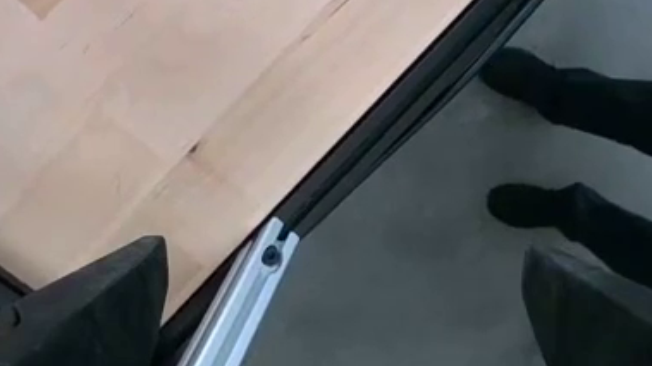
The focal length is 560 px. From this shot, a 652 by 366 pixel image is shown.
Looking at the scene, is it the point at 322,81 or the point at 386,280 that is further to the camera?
the point at 386,280

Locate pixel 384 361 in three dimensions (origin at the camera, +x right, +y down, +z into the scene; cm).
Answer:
(13.7, 42.5, 133.9)

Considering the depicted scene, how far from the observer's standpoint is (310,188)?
29.4cm

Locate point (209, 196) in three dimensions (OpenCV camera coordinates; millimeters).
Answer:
(-60, 7, 282)

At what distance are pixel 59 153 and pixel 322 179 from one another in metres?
0.130

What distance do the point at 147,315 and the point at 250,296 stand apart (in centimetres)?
18.5

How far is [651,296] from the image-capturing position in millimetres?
86

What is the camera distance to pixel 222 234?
0.950ft

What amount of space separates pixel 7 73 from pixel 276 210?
143mm

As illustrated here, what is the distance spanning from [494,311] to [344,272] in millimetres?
402

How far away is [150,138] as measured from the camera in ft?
0.880

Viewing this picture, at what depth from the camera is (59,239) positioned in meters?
0.271

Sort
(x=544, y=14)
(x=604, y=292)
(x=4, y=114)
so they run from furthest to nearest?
1. (x=544, y=14)
2. (x=4, y=114)
3. (x=604, y=292)

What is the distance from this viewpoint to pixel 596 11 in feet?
3.993

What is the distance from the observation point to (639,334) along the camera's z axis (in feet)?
0.260

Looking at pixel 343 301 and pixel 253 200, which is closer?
pixel 253 200

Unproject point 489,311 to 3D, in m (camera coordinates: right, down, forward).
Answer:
(0.393, 0.311, 1.368)

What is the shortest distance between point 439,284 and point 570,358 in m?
1.257

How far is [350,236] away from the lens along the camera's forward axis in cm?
122.7

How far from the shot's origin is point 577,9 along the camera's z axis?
1.205 m

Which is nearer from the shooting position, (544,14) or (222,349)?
(222,349)

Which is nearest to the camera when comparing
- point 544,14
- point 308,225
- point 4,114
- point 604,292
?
point 604,292

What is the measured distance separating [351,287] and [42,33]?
1.079 metres
